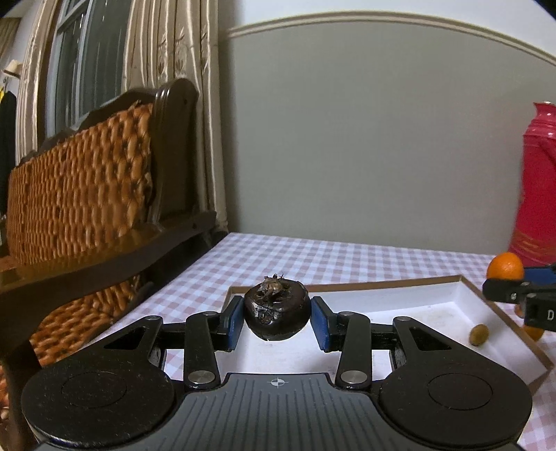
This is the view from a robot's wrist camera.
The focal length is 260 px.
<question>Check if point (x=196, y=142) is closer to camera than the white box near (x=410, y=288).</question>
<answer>No</answer>
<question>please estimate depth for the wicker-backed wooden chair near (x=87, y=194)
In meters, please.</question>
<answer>0.569 m</answer>
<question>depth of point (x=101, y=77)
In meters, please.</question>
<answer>0.899 m</answer>
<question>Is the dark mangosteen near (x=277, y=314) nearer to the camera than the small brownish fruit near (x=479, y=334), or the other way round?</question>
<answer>The dark mangosteen</answer>
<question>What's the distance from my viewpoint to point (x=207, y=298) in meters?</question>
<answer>0.372 m</answer>
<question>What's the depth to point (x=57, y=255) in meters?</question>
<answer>0.645 m</answer>
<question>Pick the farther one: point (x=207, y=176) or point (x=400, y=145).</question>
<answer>Point (x=207, y=176)</answer>
